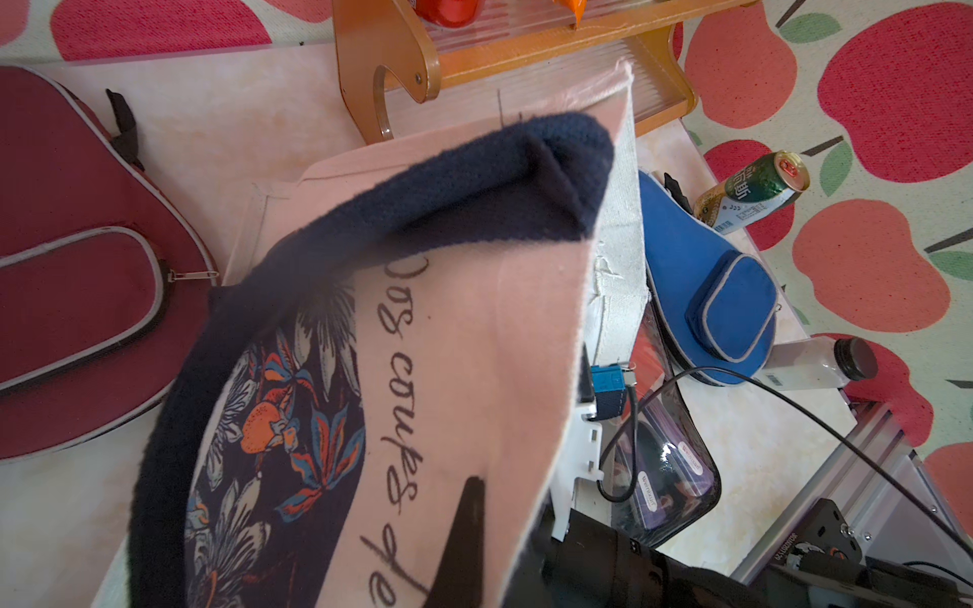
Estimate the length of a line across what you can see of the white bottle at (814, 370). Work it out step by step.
Real size ≈ 5.7 cm
Edge pixels: (813, 338), (816, 389)
Apparent size = √((816 − 813)² + (389 − 338)²) = 51 px
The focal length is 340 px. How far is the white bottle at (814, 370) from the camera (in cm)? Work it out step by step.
Depth = focal length × real size ÷ apparent size = 340 × 5.7 ÷ 51 = 38.0 cm
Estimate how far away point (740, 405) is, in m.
0.435
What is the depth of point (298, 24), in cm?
40.2
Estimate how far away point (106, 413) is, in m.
0.234
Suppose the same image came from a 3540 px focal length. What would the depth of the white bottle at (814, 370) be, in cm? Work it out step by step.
Depth = focal length × real size ÷ apparent size = 3540 × 5.7 ÷ 51 = 395.6 cm
